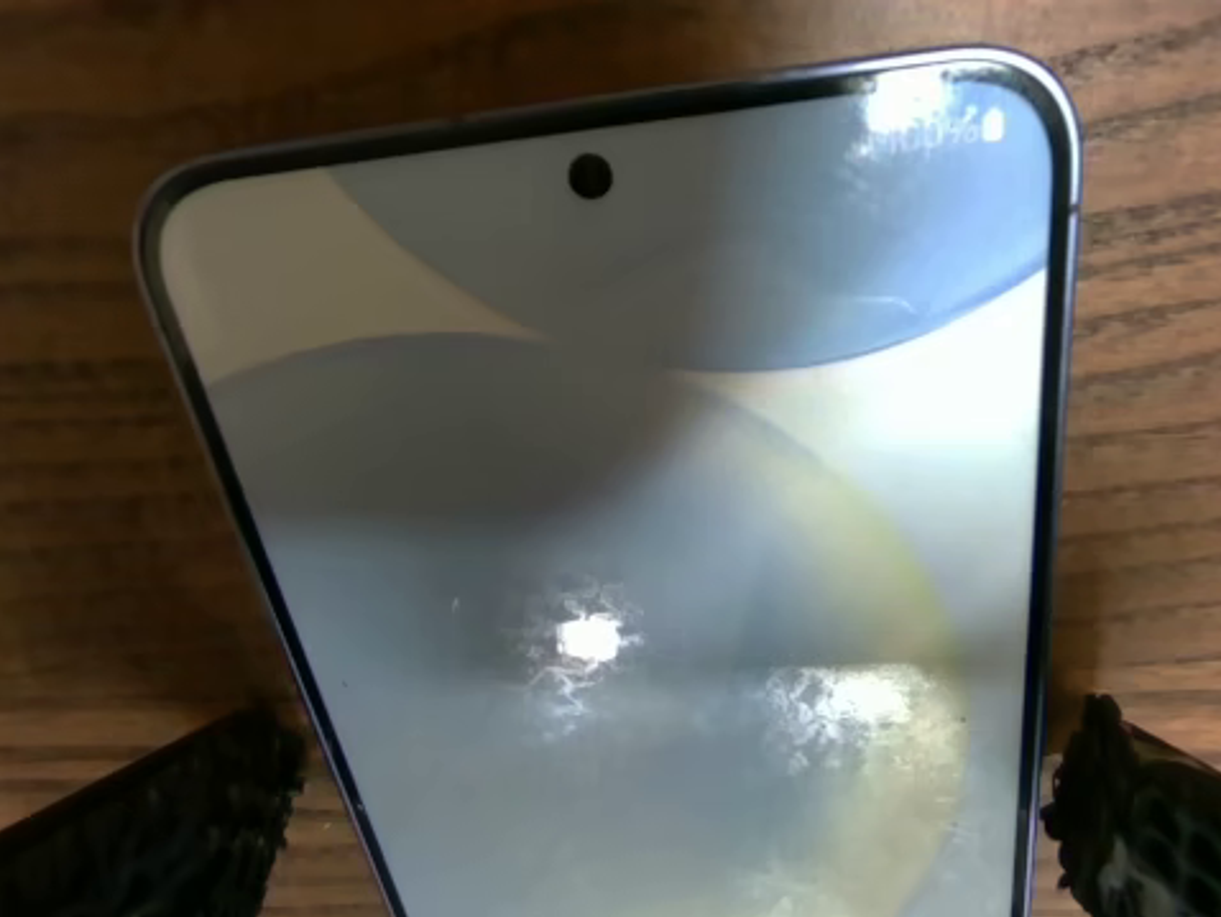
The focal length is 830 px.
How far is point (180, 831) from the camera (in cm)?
7.7
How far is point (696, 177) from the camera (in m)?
0.064
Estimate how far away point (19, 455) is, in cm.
8.1
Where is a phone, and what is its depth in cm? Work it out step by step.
Pixel: (619, 348)
Edge pixels: (226, 492), (1056, 481)
Size in the image = √((1056 − 226)² + (492 − 481)²) = 830 px
Physical size ≈ 7.5 cm
Distance = focal length × physical size / size in the image = 830 × 7.5 / 830 = 7.5 cm
